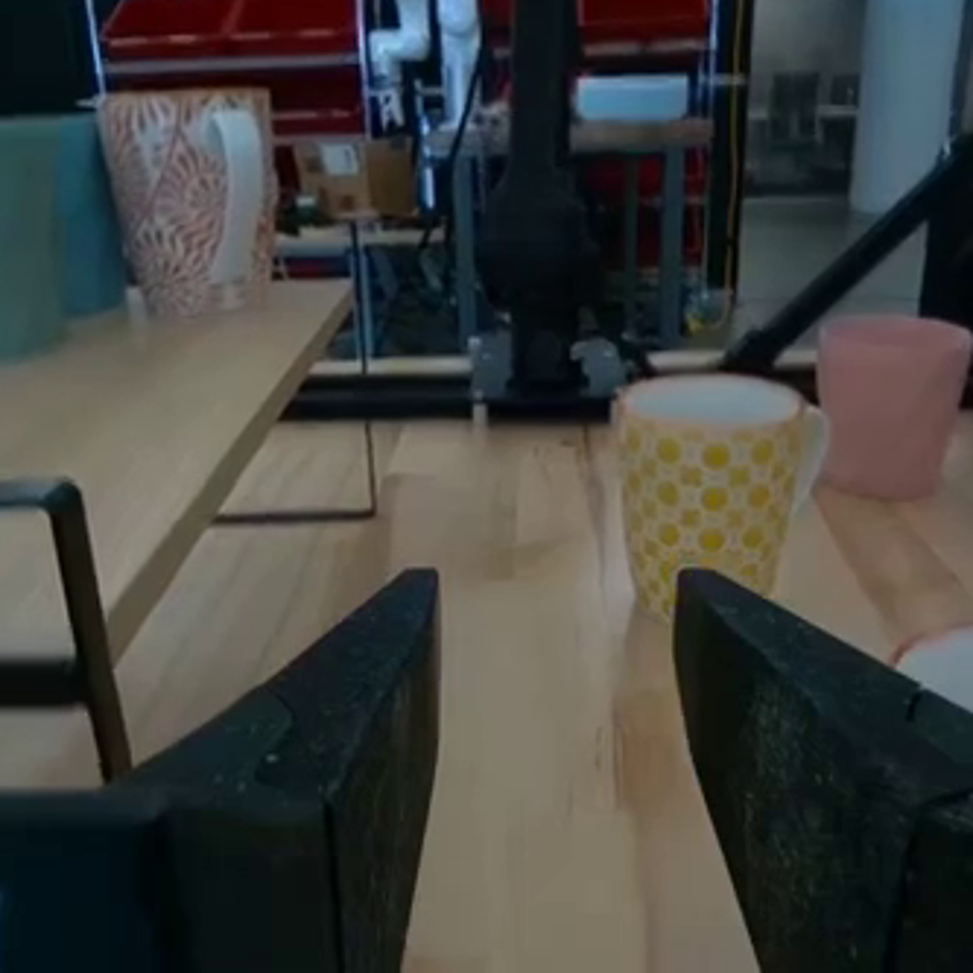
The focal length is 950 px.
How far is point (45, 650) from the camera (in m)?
0.189
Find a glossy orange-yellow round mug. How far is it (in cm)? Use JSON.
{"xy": [720, 430], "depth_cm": 41.8}
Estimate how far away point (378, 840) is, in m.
0.071
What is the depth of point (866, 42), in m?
3.821
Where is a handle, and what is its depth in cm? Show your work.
Position in the image: (232, 135)
Edge pixels: (235, 109), (239, 284)
Size in the image = √((239 - 235)² + (284 - 109)²) = 175 px
Actual size ≈ 8.6 cm
Depth = focal length · actual size / size in the image = 950 · 8.6 / 175 = 46.7 cm
